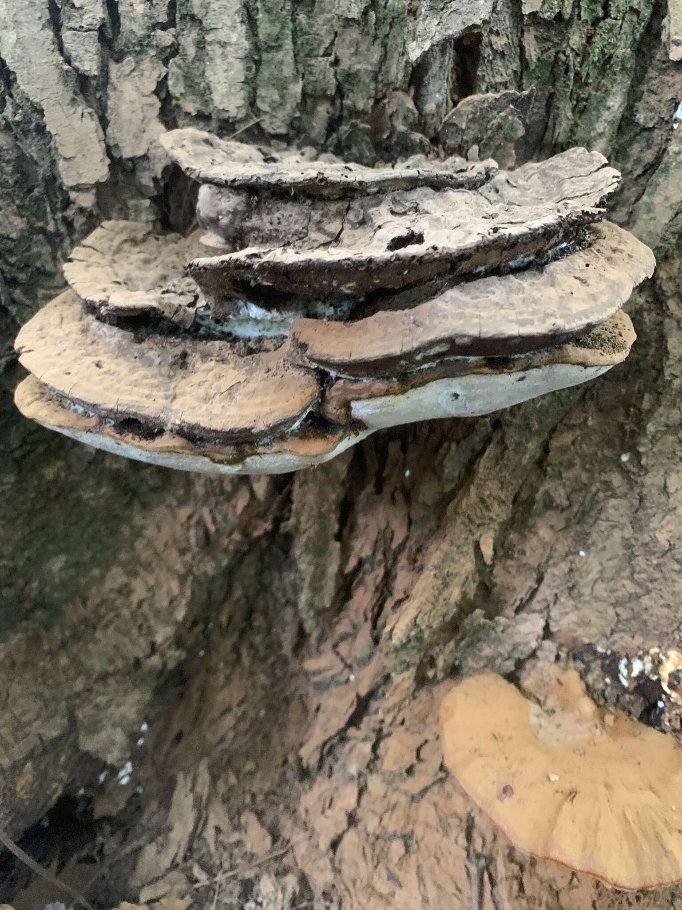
From where this photo was taken, how far away is the twig at (248, 866)?
Answer:
~305mm.
Quick one: depth of the surface at (454, 39)?
Answer:
~222mm.
Depth estimate for the surface at (249, 506), please.
Answer:
~314mm.
Estimate the camera's range to the surface at (343, 226).
Answer:
~176mm.
Along the viewing direction, how far away is the surface at (459, 647)?
Answer:
~293mm.
How much distance lies between the surface at (343, 226) and the twig at (248, 866), point to point?
Answer:
~291mm.
